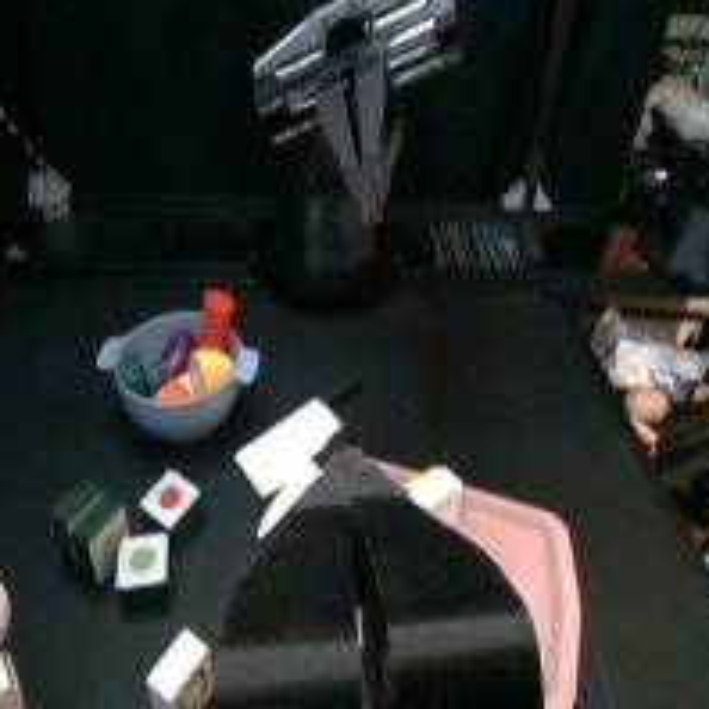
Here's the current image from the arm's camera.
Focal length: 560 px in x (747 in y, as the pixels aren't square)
So how far away from us is point (460, 162) in this picture?
A: 1.245 m
B: 0.857 m
B: 0.857 m

Point (259, 30) vs point (685, 374): is the first one farther from the camera?
A: Yes
B: No
B: No

What's the range from the camera to point (621, 556)?
A: 0.451 m
B: 0.289 m
A: 0.451 m

how far apart point (259, 30) and point (596, 624)
A: 1.016 m
B: 0.672 m
C: 1.535 m
B: 0.672 m

Tell me how far it is between point (685, 374) and point (621, 556).
A: 0.186 m
B: 0.378 m
C: 0.265 m
D: 0.538 m
D: 0.538 m

At what distance from the camera does point (596, 624) appear?
A: 0.709 m
B: 0.408 m
B: 0.408 m

the depth at point (467, 141)?
A: 2.727 m
B: 1.519 m
C: 0.471 m
D: 0.846 m
D: 0.846 m

Along the viewing direction, how far away is point (427, 112)?
A: 0.497 m
B: 1.356 m
C: 0.821 m
D: 2.241 m
C: 0.821 m

